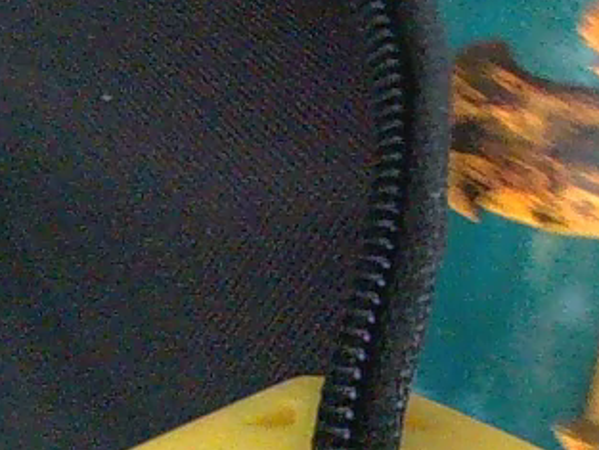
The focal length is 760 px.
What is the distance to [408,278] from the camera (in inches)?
3.08

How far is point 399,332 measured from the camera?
7.7 centimetres

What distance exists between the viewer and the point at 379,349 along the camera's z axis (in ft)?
0.25

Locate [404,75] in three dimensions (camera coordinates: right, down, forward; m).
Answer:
(0.012, -0.017, 0.084)

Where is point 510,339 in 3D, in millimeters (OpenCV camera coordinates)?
(35, 19, 126)

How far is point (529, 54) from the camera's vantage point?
124 mm

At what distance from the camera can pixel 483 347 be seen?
0.420 feet

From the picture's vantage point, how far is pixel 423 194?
80 millimetres

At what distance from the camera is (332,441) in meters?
0.07

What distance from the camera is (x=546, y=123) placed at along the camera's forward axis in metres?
0.12

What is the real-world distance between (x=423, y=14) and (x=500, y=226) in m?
0.05

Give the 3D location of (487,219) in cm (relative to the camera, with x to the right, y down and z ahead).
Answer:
(3.2, -0.1, 12.8)

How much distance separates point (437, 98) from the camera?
83 mm
